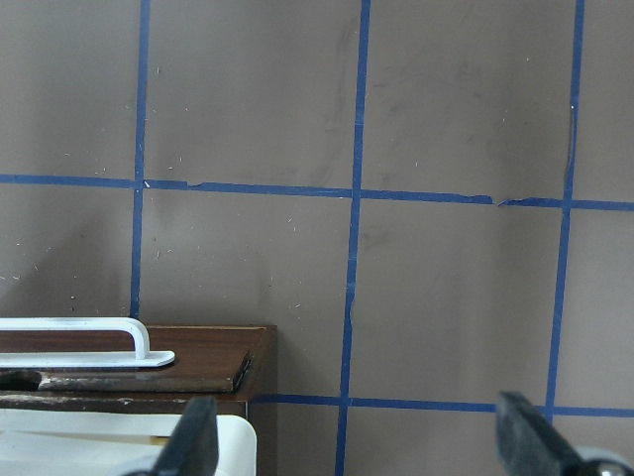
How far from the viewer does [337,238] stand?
1.707 ft

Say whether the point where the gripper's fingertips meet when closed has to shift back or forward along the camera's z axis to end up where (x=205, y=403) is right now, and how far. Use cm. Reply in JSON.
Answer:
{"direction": "back", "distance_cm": 2.1}

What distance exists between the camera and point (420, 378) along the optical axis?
0.530 meters

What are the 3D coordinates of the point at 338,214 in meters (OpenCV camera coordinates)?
(0.023, -0.028, 0.519)

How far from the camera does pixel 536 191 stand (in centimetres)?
51.7

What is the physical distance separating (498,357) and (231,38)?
469 mm

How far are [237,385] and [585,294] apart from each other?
41.0 centimetres

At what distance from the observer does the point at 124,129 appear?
1.682 ft

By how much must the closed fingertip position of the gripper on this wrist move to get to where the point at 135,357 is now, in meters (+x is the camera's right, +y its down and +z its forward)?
(-0.168, 0.043, 0.232)

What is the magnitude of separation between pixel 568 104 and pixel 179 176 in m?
0.441

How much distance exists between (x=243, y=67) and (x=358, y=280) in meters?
0.269

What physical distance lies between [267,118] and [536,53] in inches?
12.05

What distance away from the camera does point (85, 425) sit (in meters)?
0.311

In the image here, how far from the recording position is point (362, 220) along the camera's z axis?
0.519 metres

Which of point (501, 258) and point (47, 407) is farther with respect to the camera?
point (501, 258)

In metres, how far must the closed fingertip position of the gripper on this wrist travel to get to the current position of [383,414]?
0.404

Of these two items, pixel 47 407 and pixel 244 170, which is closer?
pixel 47 407

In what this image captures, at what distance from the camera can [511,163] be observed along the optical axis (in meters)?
0.515

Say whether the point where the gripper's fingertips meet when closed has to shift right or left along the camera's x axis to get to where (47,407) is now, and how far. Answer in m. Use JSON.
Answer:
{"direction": "left", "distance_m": 0.198}

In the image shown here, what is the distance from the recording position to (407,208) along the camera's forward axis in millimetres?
518

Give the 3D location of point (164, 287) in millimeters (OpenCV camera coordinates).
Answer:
(-174, 54, 523)

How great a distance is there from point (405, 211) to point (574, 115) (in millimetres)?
216

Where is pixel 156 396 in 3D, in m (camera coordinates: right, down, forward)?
(-0.114, 0.110, 0.324)

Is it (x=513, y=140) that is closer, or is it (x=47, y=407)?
(x=47, y=407)

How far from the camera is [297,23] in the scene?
0.505 meters
